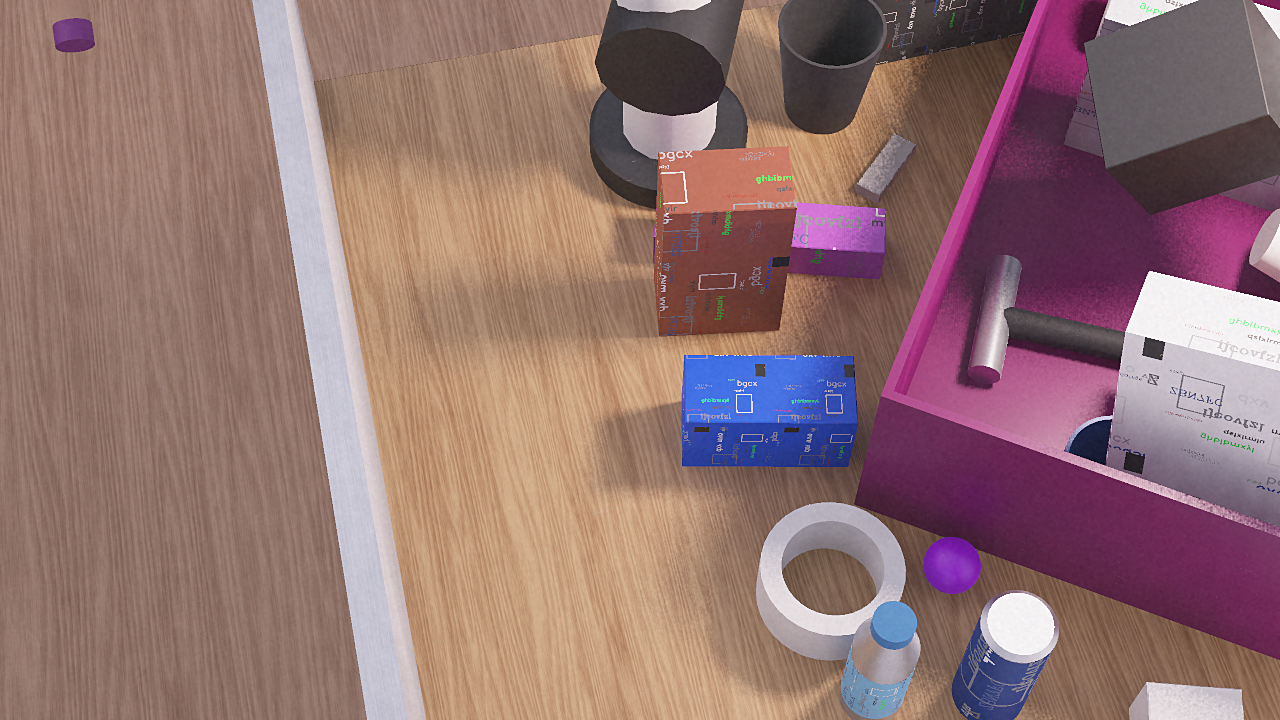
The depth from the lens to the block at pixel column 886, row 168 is 1.61 m.
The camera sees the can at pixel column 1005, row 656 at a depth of 1.25 m.
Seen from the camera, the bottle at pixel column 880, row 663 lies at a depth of 1.28 m.
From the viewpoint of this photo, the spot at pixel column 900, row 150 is 1.62 m away.
